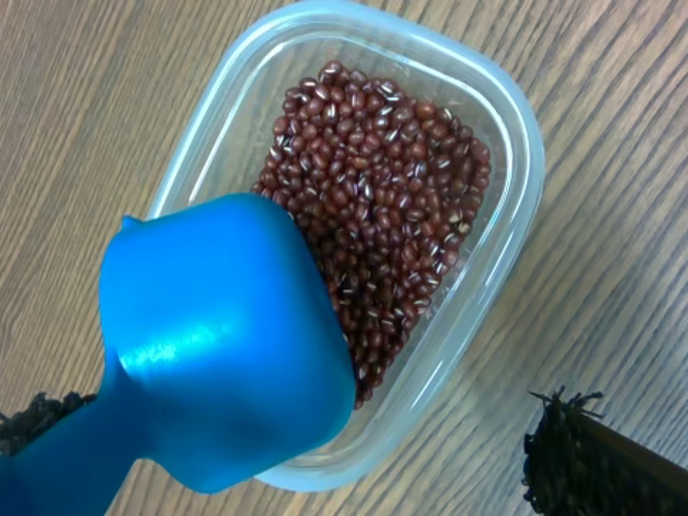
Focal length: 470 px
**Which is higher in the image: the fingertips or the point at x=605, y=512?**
the fingertips

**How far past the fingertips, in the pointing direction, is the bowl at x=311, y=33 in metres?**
approx. 0.101 metres

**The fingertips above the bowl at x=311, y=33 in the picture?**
no

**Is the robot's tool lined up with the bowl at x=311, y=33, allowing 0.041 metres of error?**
no

